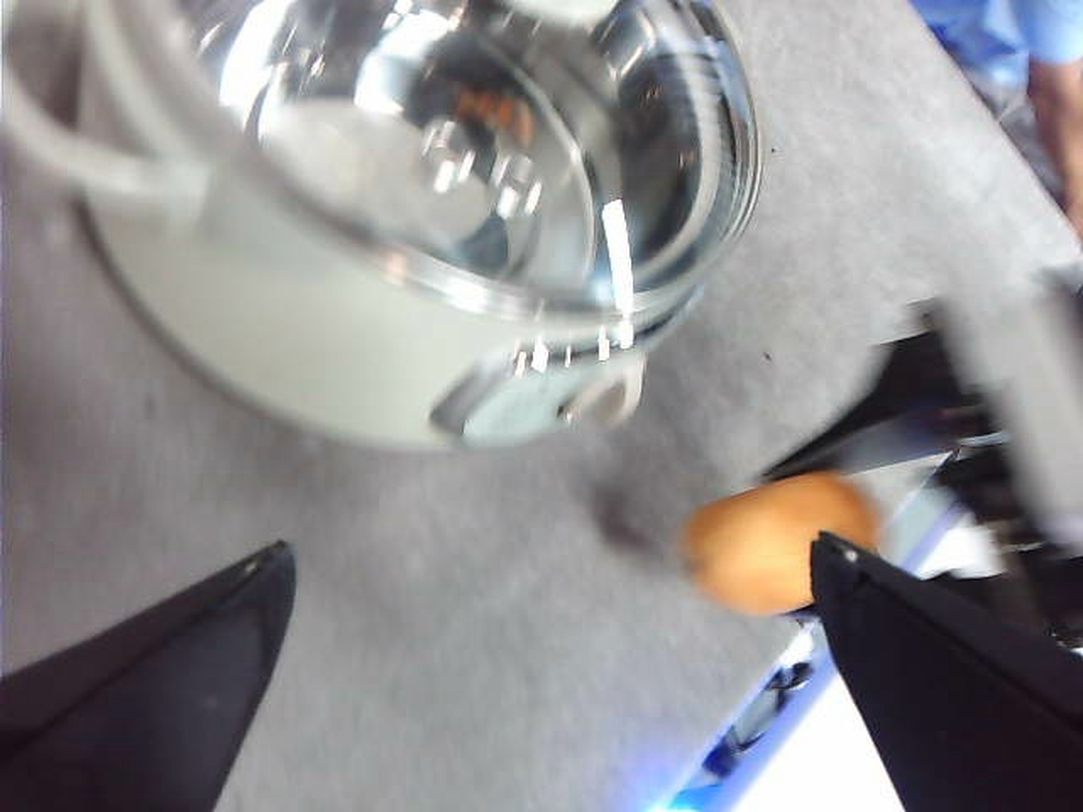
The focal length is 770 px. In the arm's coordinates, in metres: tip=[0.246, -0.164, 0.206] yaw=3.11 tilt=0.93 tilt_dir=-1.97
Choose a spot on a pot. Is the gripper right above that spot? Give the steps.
Pot: at (340, 339)
Going straight down, the gripper lands at: (321, 702)
Error right in the picture: about -0.028 m (measured in the arm's xy plane; from this camera angle, the point appears right of the landing spot)
Error up in the picture: about 0.094 m
Picture right, in the arm's axes = (cos(yaw), sin(yaw)) = (cos(3.11), sin(3.11)) = (-1.000, 0.032)
Picture up, in the arm's axes = (-sin(yaw), cos(yaw)) = (-0.032, -1.000)
Move = error right * picture right + error up * picture up = -0.028 * (-1.000, 0.032) + 0.094 * (-0.032, -1.000) = (0.025, -0.095) m
Goal = tip + move = (0.246, -0.164) + (0.025, -0.095) = (0.271, -0.259) m
Distance to move = sqrt(0.025^2 + (-0.095)^2) = 0.098 m
Lined up (within 0.02 m)? 0.098 >= 0.02, so no
